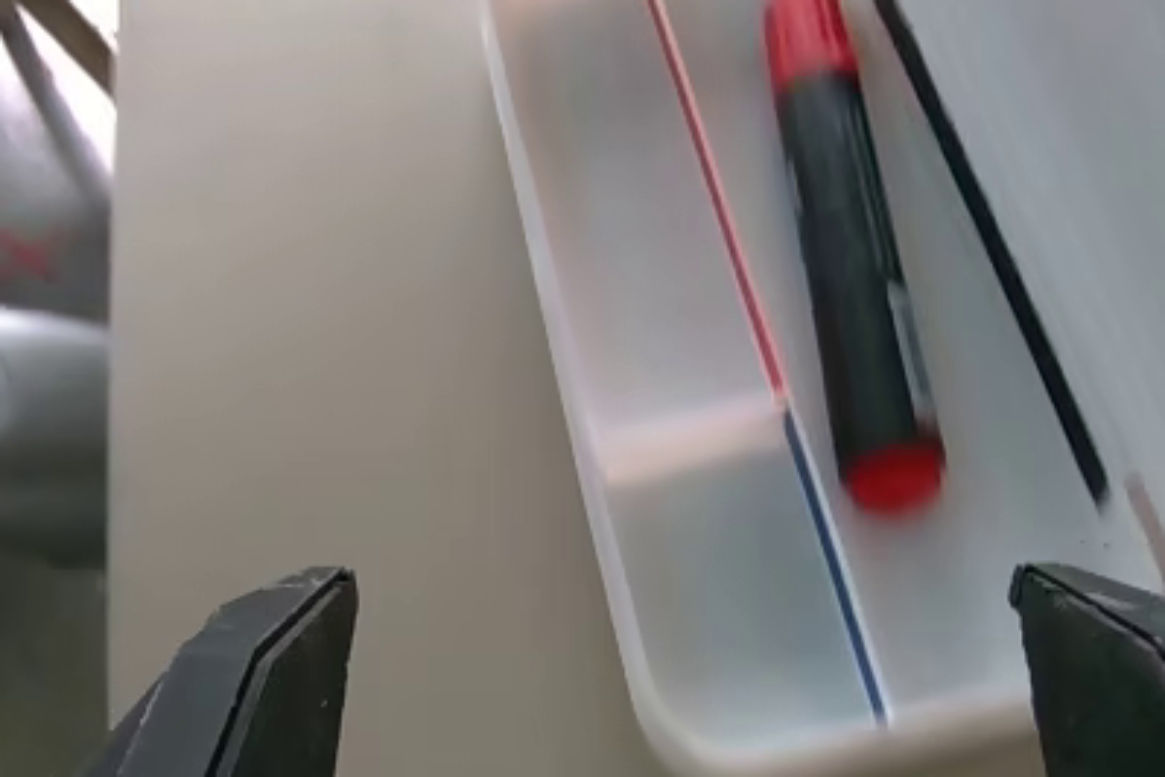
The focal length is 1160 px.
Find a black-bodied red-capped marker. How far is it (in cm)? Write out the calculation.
Position in the image: (883, 413)
Opposite edges: (800, 250), (892, 235)
Apparent span = √((892 − 800)² + (250 − 235)²) = 93 px
True span ≈ 1.7 cm
Depth = focal length × true span / apparent span = 1160 × 1.7 / 93 = 21.2 cm
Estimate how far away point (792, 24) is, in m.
0.24
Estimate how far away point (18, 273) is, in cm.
114.2
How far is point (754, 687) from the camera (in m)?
0.20
